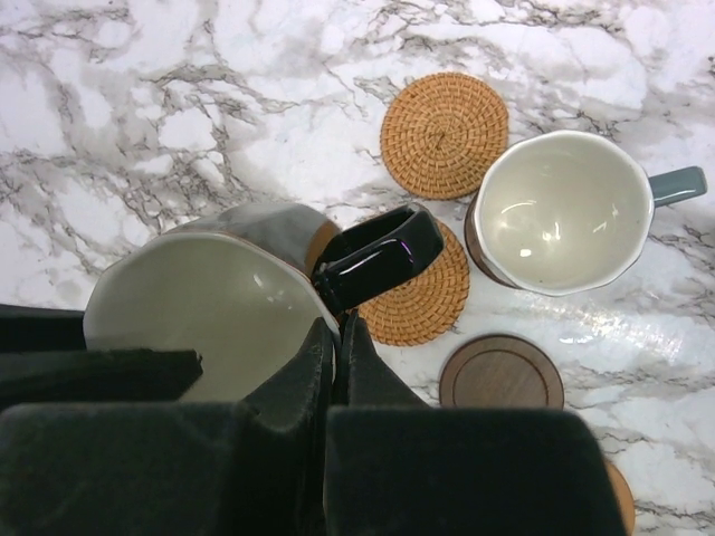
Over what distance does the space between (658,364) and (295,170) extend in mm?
314

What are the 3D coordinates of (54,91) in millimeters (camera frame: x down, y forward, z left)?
(-175, 424, 299)

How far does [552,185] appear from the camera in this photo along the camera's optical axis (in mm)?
254

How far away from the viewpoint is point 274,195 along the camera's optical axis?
0.37 m

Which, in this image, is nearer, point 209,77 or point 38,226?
point 209,77

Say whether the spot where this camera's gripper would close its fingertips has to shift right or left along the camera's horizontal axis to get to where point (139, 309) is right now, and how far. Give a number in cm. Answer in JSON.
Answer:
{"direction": "left", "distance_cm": 7.0}

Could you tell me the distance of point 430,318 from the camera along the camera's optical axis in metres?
0.34

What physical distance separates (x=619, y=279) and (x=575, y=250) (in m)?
0.06

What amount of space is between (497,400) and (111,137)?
41.3cm

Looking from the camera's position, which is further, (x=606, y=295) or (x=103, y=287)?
(x=606, y=295)

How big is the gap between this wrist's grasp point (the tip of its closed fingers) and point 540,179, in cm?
16.4

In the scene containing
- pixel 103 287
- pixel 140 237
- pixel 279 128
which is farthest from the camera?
pixel 140 237

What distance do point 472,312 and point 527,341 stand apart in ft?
0.15

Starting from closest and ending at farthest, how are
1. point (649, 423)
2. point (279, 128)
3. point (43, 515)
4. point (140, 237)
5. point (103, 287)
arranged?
point (43, 515) → point (103, 287) → point (649, 423) → point (279, 128) → point (140, 237)

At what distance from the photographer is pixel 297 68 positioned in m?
0.37

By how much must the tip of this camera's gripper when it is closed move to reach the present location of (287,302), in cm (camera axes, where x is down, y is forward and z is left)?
(-0.8, 1.7, 2.1)

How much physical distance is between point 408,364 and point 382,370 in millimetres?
257

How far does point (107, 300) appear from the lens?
0.468 ft

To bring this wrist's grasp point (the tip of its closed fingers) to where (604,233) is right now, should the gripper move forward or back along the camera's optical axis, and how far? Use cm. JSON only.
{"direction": "forward", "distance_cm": 7.9}

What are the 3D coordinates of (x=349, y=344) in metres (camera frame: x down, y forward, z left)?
(0.020, 0.118, 0.003)

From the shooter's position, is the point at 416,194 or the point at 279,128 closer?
the point at 416,194

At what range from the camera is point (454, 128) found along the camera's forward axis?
338mm

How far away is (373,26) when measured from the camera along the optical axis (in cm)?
35.8

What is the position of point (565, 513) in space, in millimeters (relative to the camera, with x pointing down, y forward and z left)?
(16, 29, -14)

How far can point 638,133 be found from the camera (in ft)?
1.04

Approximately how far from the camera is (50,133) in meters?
0.42

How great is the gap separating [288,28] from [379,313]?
255 millimetres
